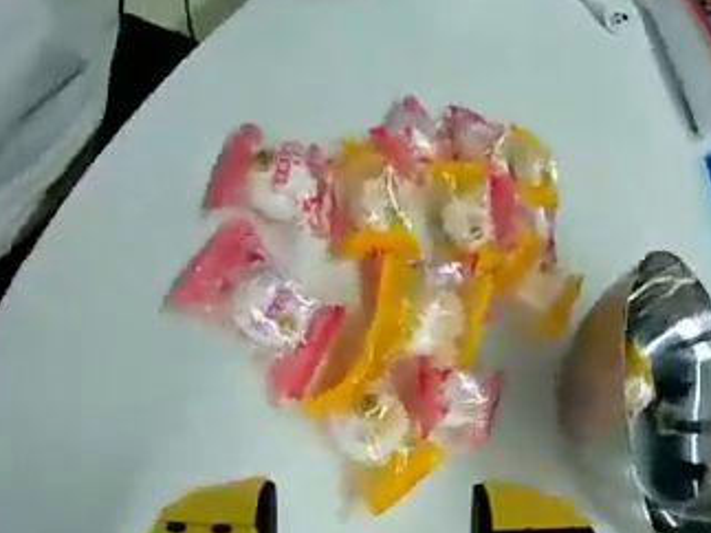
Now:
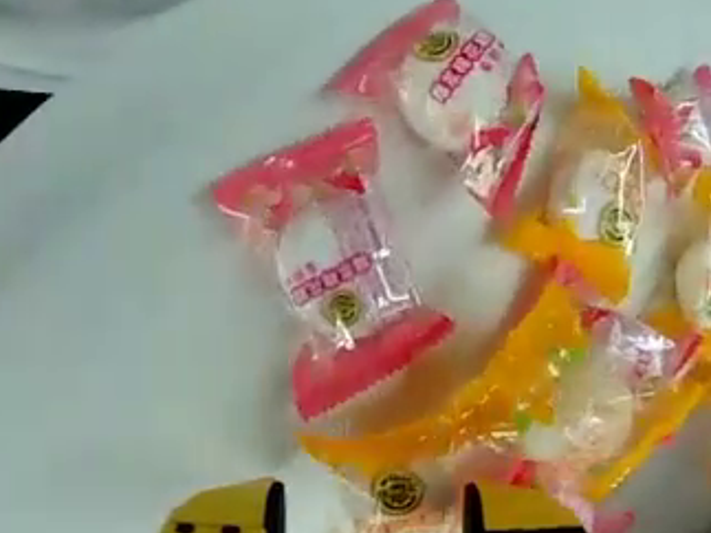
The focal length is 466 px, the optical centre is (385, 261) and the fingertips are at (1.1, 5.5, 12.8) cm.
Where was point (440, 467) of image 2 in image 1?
[382, 383]
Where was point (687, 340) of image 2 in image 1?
[469, 258]
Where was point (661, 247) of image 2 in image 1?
[427, 216]
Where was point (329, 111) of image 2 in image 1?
[209, 222]
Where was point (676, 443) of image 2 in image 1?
[496, 318]
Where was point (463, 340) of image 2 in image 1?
[351, 313]
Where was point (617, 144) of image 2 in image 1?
[377, 171]
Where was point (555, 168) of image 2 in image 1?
[349, 200]
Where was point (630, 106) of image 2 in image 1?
[375, 146]
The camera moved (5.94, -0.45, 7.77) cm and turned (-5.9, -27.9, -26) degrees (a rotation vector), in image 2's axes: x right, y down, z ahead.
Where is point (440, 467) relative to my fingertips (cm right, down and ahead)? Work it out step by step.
Match in image 1: (382, 383)
Lens distortion: noticeable, but triangulation still works here
Without the rotation = (382, 383) rotated by (5.9, 27.9, 26) degrees = (566, 382)
Shift in x = 566 - 440 = 126 px
Pixels from centre = 566 - 385 = 181 px
Depth = (focal length * move right - pixels from centre * move ahead) / shift = (466 * 5.94 - 181 * 7.77) / 126 = (2768.04 - 1406.37) / 126 = 1361.67 / 126 = 10.8 cm
Right of the camera ~ 1.4 cm
Down from the camera ~ 5.1 cm
From the fingertips = (right, down, depth) - fingertips = (1.4, 5.1, 10.8) - (1.1, 5.5, 12.8) = (0.3, -0.4, -2.0) cm
Between the fingers? yes
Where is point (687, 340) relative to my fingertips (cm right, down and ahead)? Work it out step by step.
Match in image 1: (469, 258)
Lens distortion: too large to triangulate
Depth ~ 14.0 cm
Right of the camera ~ 10.9 cm
Down from the camera ~ 2.8 cm
From the fingertips = (right, down, depth) - fingertips = (10.9, 2.8, 14.0) - (1.1, 5.5, 12.8) = (9.8, -2.7, 1.2) cm
Between the fingers? no
